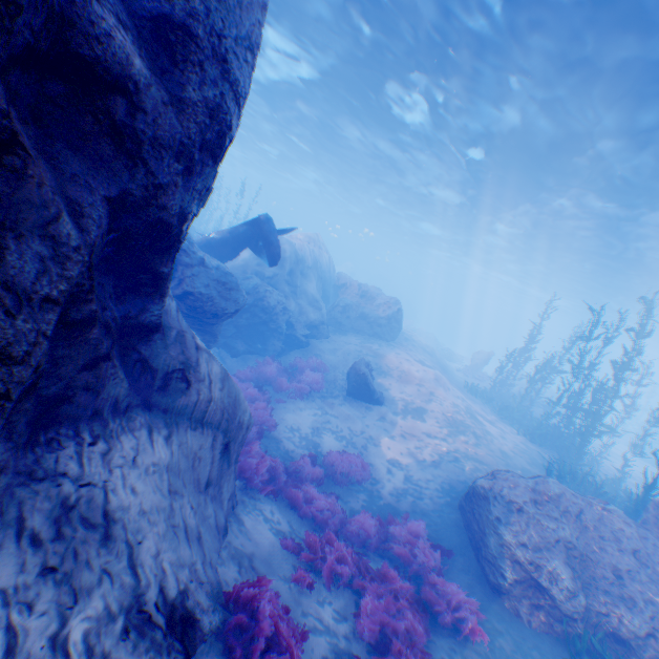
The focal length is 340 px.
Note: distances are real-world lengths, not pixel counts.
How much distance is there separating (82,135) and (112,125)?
22 centimetres

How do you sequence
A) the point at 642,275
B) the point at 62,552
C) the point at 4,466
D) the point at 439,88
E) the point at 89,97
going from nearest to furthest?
the point at 89,97
the point at 4,466
the point at 62,552
the point at 439,88
the point at 642,275

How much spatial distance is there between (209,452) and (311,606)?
2.99 m

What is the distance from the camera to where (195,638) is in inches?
129

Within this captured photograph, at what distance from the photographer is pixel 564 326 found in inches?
2604

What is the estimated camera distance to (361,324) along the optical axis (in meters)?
20.9

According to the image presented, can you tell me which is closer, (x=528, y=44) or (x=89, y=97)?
(x=89, y=97)

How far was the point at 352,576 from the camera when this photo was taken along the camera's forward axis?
662 cm

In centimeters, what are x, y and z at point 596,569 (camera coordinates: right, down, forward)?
(603, 541, 756)

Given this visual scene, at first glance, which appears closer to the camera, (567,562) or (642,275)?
(567,562)

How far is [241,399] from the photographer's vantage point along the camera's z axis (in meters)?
6.11

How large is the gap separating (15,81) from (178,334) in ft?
11.4

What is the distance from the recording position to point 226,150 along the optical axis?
373 cm

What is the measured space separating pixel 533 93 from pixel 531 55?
1890 mm

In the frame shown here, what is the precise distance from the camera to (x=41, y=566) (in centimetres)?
269

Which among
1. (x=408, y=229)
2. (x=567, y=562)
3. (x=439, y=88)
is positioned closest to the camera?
(x=567, y=562)

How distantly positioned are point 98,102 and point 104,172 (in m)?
0.48

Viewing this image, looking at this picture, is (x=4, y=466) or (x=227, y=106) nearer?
(x=4, y=466)

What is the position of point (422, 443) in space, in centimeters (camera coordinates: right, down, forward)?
(342, 420, 1236)

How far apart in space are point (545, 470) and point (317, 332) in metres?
11.9

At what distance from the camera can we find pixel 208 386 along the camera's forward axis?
5.24m

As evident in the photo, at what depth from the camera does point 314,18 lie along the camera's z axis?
46.4 feet

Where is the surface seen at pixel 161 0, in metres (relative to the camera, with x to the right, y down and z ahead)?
(-1.30, -2.53, 2.59)
